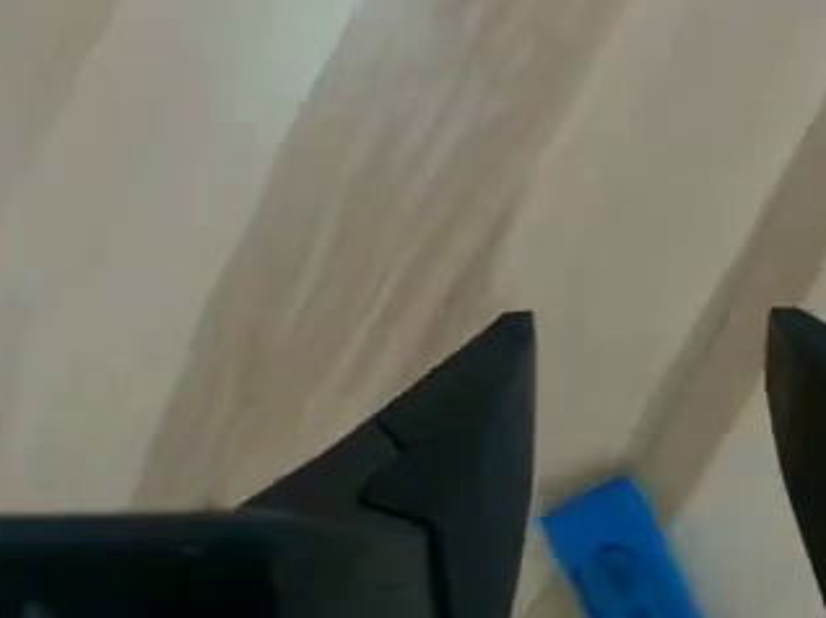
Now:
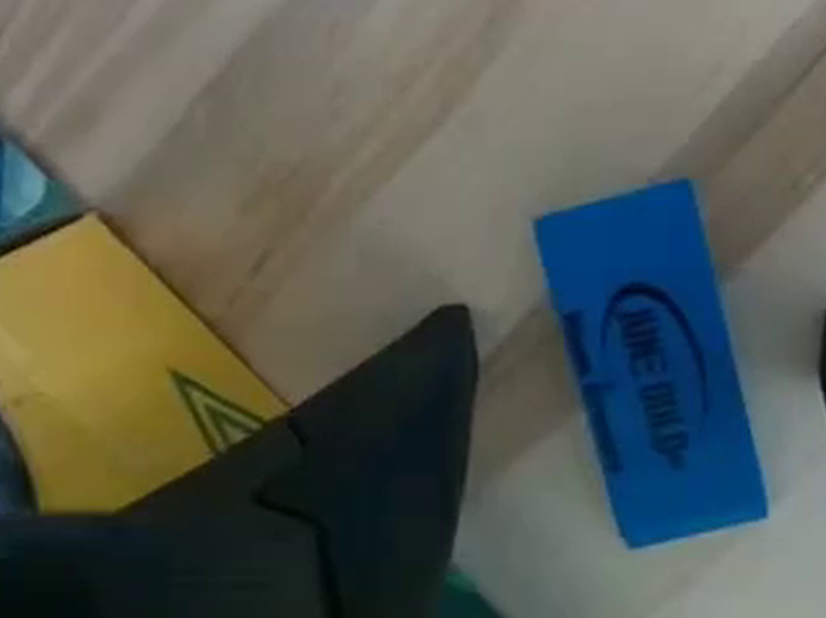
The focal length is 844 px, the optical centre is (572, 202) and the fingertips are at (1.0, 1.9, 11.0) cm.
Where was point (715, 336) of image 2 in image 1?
[667, 574]
